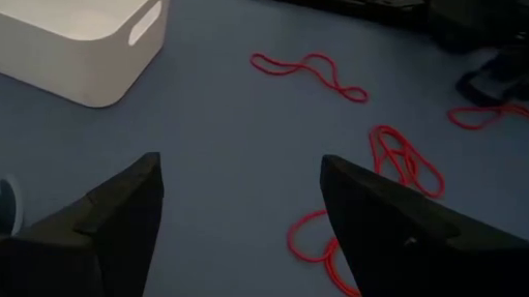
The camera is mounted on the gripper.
**Checking alignment with the white basket located at (x=38, y=12): does the arm go left or right?**
Left, judging by the image.

**vertical offset, wrist-cam image, gripper line to the white basket located at (x=38, y=12)
Use meters.**
Jog 0.035 metres up.

**Tool tip moves 0.12 metres along its heading. Still short of the white basket located at (x=38, y=12) afterwards?**
Yep

